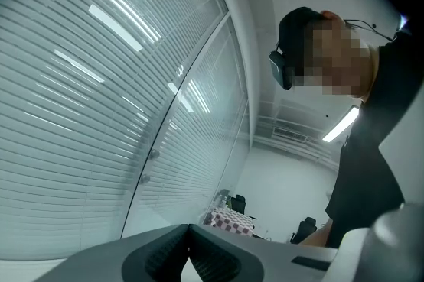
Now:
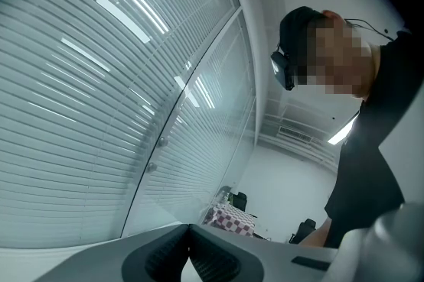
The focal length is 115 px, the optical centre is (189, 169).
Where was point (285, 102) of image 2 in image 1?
[278, 103]
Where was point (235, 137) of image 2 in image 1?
[230, 140]
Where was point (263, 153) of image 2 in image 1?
[259, 154]
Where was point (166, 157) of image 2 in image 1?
[162, 162]
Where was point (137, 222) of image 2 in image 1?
[135, 230]
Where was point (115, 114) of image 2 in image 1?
[109, 123]
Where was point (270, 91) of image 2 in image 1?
[262, 93]
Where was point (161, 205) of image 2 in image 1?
[159, 210]
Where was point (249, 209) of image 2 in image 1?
[248, 212]
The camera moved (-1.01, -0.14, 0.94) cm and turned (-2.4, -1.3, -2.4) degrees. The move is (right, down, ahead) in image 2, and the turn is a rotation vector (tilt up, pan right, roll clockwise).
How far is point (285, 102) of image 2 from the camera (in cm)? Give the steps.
Match in image 1: (278, 103)
Lens distortion: too large to triangulate
Depth ≈ 215.4 cm
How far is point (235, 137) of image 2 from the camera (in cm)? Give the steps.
Match in image 1: (230, 140)
Lens distortion: small
With the camera's turn undone = (230, 140) rotated by (2.4, 1.3, 2.4) degrees = (235, 136)
Disparity in y = 136 - 137 = -1 px, too small to triangulate
Depth ≈ 126.8 cm
